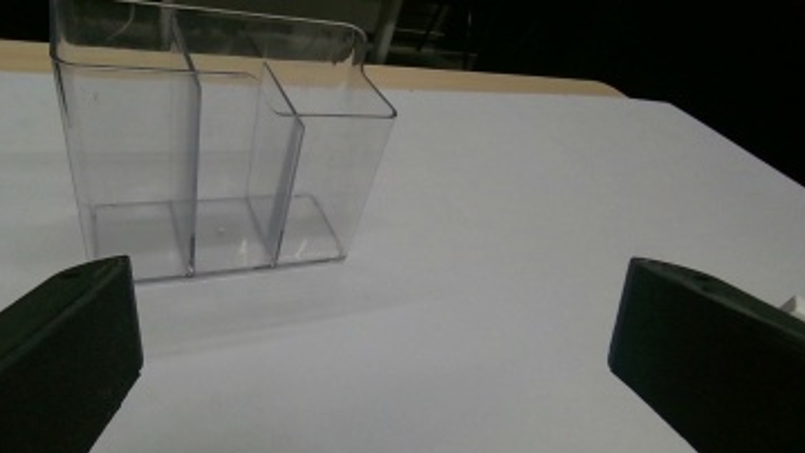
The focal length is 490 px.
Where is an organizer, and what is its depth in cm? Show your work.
Position in the image: (229, 117)
Opposite edges: (68, 141), (386, 141)
Size in the image = 386 − 68 = 318 px
Physical size ≈ 12.3 cm
Distance from the camera = focal length × physical size ÷ size in the image = 490 × 12.3 ÷ 318 = 19.0 cm
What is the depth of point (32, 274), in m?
0.210
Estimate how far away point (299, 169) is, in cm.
20.9
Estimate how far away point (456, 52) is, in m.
2.447
